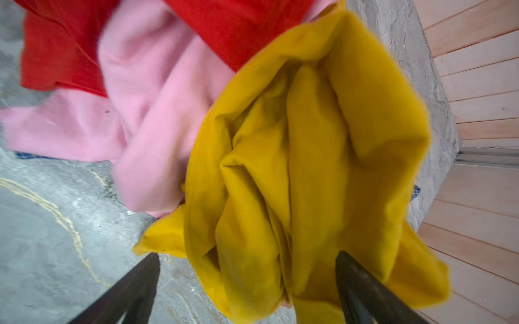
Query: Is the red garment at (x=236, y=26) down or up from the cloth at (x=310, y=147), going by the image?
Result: up
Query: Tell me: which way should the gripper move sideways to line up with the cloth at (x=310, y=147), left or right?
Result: right
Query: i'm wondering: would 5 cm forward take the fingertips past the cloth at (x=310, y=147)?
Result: yes
